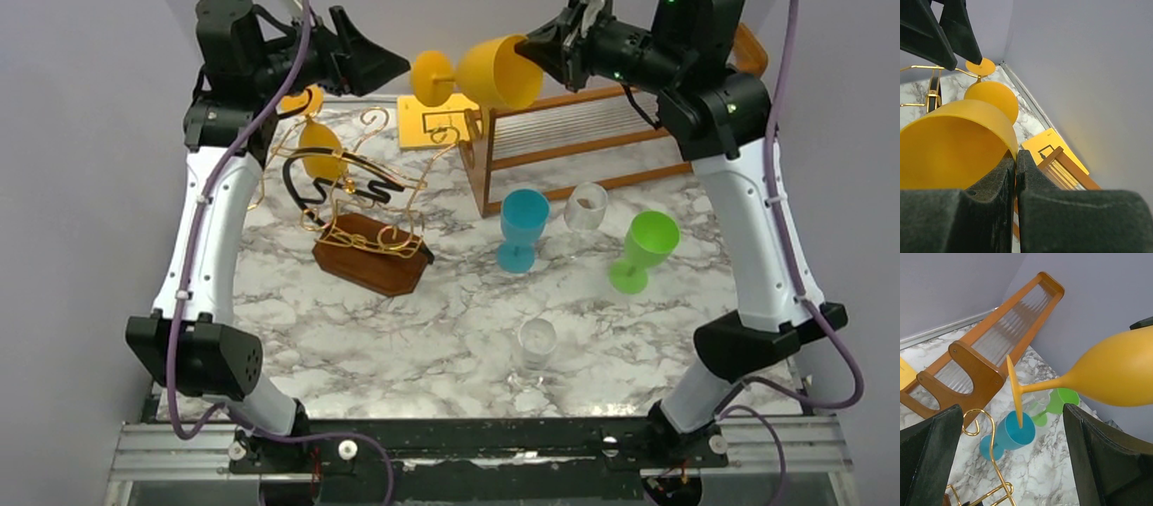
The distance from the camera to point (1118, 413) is 92.6 cm.
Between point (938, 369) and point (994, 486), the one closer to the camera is point (938, 369).
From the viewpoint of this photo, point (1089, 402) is 96.9 cm away.
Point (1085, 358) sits 21.0 cm from the camera.
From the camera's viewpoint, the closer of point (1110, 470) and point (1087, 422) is point (1110, 470).
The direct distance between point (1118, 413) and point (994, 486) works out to 64.3 cm.
